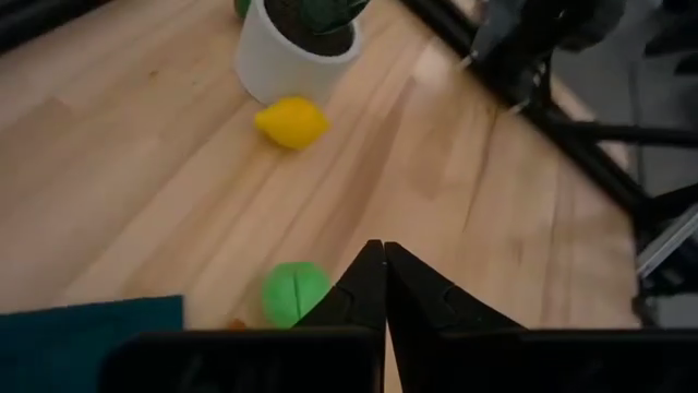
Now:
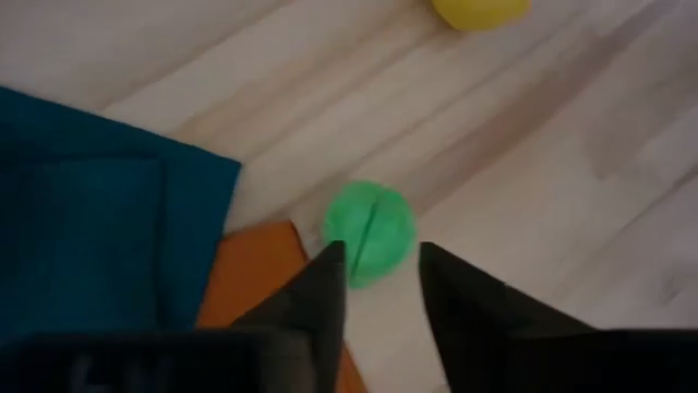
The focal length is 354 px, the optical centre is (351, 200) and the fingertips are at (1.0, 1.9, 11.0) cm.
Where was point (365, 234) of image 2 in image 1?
[296, 293]
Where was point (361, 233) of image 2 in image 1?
[294, 293]
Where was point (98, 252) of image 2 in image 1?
out of view
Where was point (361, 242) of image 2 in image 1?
[297, 299]
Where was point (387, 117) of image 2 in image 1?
[275, 219]
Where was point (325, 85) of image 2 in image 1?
[222, 217]
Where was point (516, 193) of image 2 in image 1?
[386, 231]
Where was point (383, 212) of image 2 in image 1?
[301, 276]
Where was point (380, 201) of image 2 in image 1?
[297, 270]
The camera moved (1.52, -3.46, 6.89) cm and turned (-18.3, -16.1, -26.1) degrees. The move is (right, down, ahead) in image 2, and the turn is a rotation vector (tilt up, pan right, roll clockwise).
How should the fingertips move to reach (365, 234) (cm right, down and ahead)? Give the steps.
In image 1: (296, 293)
Lens distortion: small
Corrected for the turn = (296, 293) rotated by (18.3, 16.1, 26.1) degrees = (385, 170)
Shift in y = 170 − 234 = -64 px
Pixels from centre = 170 − 200 = -30 px
Depth = (focal length × move down − pixels from centre × move ahead) / shift = (354 × (-3.46) − (-30) × 6.89) / (-64) = (-1224.84 − (-206.7)) / (-64) = -1018.14 / (-64) = 15.9 cm
Right of the camera = (x − centre x) × depth / focal length = (365 − 351) × 15.9 / 354 = 0.6 cm
Down from the camera = (y − centre y) × depth / focal length = (234 − 200) × 15.9 / 354 = 1.5 cm
Offset = (right, down, depth) − fingertips = (0.6, 1.5, 15.9) − (1.0, 1.9, 11.0) = (-0.4, -0.4, 4.9) cm
Would the fingertips close on that exact spot? no
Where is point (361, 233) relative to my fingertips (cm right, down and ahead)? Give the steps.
In image 1: (294, 293)
Lens distortion: small
Corrected for the turn = (294, 293) rotated by (18.3, 16.1, 26.1) degrees = (383, 169)
Shift in y = 169 − 233 = -64 px
Pixels from centre = 169 − 200 = -31 px
Depth = (focal length × move down − pixels from centre × move ahead) / shift = (354 × (-3.46) − (-31) × 6.89) / (-64) = (-1224.84 − (-213.59)) / (-64) = -1011.25 / (-64) = 15.8 cm
Right of the camera = (x − centre x) × depth / focal length = (361 − 351) × 15.8 / 354 = 0.4 cm
Down from the camera = (y − centre y) × depth / focal length = (233 − 200) × 15.8 / 354 = 1.5 cm
Offset = (right, down, depth) − fingertips = (0.4, 1.5, 15.8) − (1.0, 1.9, 11.0) = (-0.6, -0.4, 4.8) cm
Would the fingertips close on that exact spot? no
